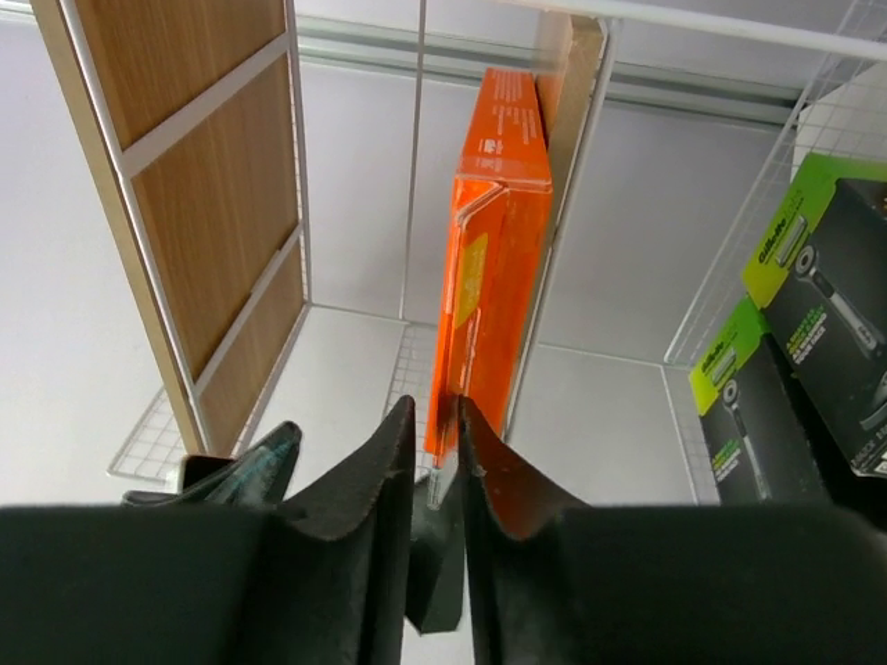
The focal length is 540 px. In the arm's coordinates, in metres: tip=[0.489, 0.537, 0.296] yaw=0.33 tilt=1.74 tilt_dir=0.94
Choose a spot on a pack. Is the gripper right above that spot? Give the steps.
Pack: at (492, 277)
Spot straight below the gripper: (437, 410)
Gap right in the image ≈ 0.036 m
Gap up in the image ≈ -0.016 m (measured parallel to the ground, though from here the point appears above the landing spot)
Image right, in the arm's axes = (cos(yaw), sin(yaw)) = (cos(0.33), sin(0.33)) = (0.946, 0.324)
Image up, in the arm's axes = (-sin(yaw), cos(yaw)) = (-0.324, 0.946)
Move = gap right · image right + gap up · image up = 0.036 · (0.946, 0.324) + (-0.016) · (-0.324, 0.946) = (0.039, -0.003) m
Goal = tip + move = (0.489, 0.537) + (0.039, -0.003) = (0.528, 0.534) m
Distance to move = √(0.039² + (-0.003)²) = 0.039 m
Lined up (within 0.02 m)? 0.039 ≥ 0.02, so no
